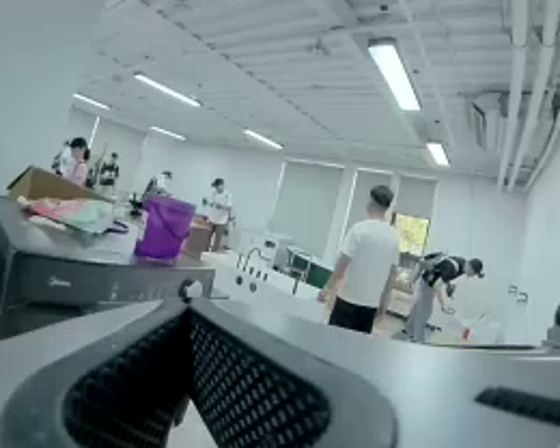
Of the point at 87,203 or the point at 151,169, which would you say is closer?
the point at 87,203

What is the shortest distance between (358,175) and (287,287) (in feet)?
7.54

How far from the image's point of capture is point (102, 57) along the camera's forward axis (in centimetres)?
337.0

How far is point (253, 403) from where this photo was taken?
0.09m

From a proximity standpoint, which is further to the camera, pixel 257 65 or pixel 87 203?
pixel 257 65

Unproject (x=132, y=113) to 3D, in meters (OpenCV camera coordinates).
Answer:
(-2.048, -1.530, 4.065)

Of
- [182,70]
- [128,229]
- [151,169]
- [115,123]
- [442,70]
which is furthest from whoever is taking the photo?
[151,169]

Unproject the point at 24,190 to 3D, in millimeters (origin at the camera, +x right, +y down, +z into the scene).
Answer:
(-1073, -92, 1114)

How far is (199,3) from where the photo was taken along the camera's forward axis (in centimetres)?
218.5

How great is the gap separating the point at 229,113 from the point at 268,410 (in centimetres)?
501.9

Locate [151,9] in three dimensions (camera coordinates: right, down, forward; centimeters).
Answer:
(-105.4, -187.6, 228.5)

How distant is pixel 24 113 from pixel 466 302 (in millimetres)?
5450

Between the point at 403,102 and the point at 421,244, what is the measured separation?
2.71 metres

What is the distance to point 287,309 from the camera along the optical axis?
329.6cm

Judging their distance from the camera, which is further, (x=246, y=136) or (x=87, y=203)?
(x=246, y=136)

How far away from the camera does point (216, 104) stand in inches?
174.99

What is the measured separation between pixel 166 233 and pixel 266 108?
3.88m

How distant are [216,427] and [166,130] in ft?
16.00

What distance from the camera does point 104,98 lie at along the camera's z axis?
150.95 inches

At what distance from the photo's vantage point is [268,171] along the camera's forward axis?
4.89m

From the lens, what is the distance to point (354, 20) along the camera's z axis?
6.930 ft

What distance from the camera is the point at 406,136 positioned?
166.53 inches

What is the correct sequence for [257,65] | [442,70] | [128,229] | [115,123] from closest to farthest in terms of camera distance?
[128,229] → [442,70] → [257,65] → [115,123]
